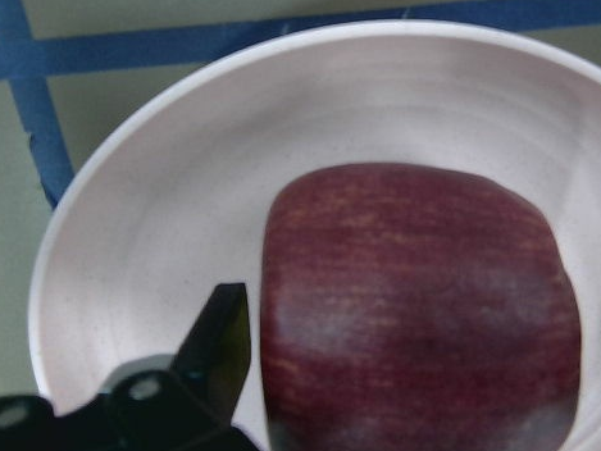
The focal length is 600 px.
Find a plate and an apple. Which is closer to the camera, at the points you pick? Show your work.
Plate: pixel (159, 222), depth ≈ 16.9 cm
Apple: pixel (420, 335), depth ≈ 10.7 cm
Compare the depths: 10.7 < 16.9
Closer: apple
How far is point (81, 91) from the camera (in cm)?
16.2
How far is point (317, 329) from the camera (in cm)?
10.8
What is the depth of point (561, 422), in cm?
11.3
